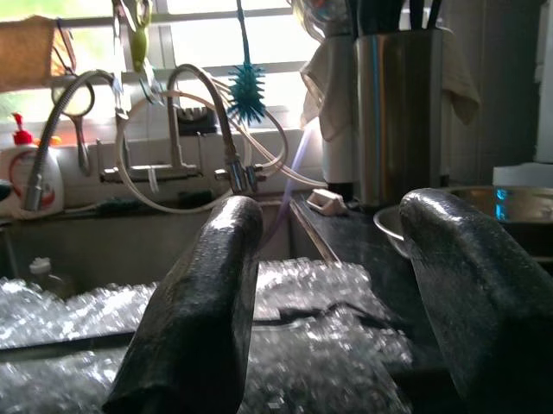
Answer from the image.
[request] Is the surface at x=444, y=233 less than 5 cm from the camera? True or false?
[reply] False.
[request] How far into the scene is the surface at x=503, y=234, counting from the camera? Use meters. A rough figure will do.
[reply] Approximately 0.07 m.
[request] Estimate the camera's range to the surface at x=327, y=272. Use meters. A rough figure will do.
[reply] Approximately 0.22 m.
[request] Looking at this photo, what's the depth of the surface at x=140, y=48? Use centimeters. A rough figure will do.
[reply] Approximately 57 cm.
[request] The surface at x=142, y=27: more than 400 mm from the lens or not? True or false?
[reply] True.
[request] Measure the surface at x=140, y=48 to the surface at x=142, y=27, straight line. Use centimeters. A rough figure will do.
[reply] Approximately 5 cm.
